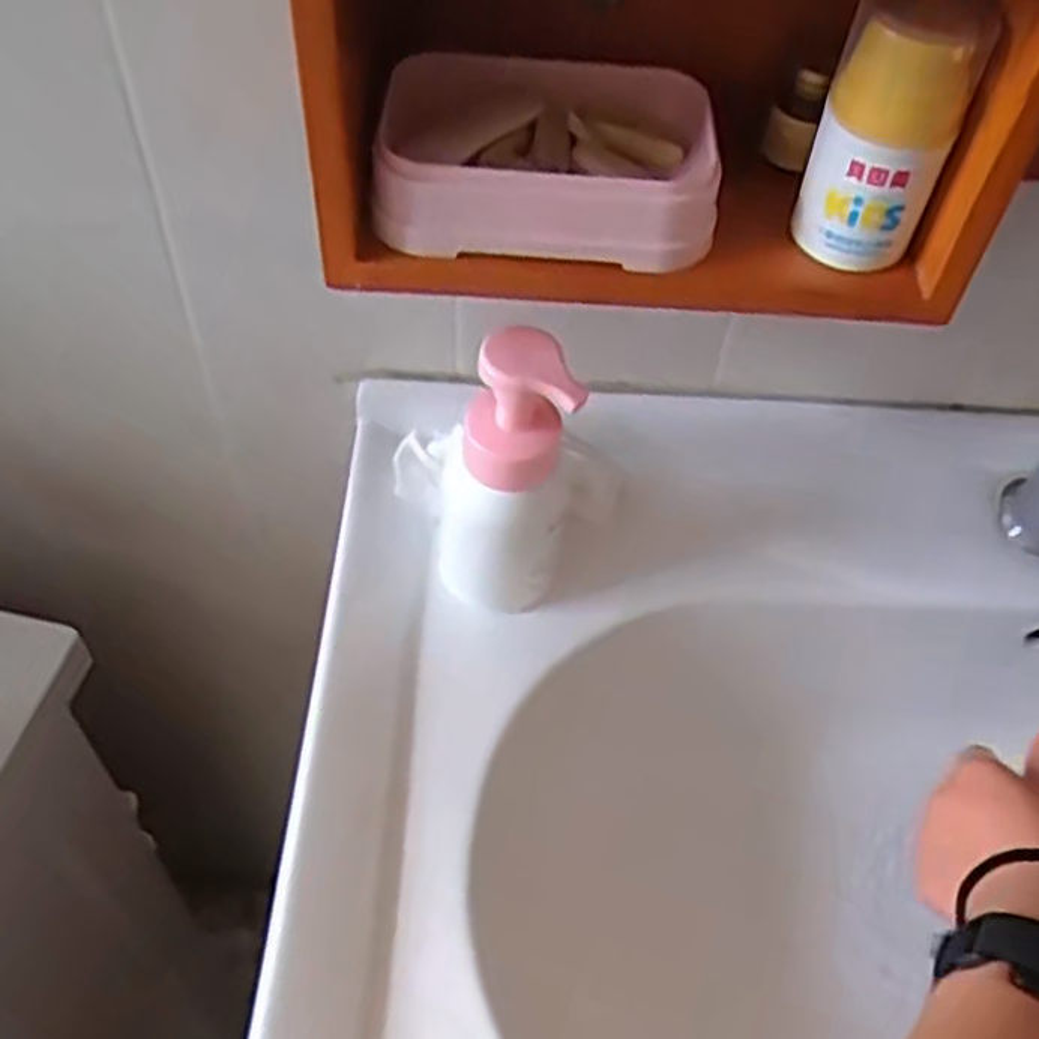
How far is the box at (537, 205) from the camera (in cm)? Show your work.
Endpoints: (372, 151), (721, 175)
Actual size ≈ 13.7 cm
Size in the image = √((721 − 372)² + (175 − 151)²) = 350 px
Focal length ≈ 1040 px
Distance from the camera = focal length × actual size / size in the image = 1040 × 13.7 / 350 = 40.7 cm
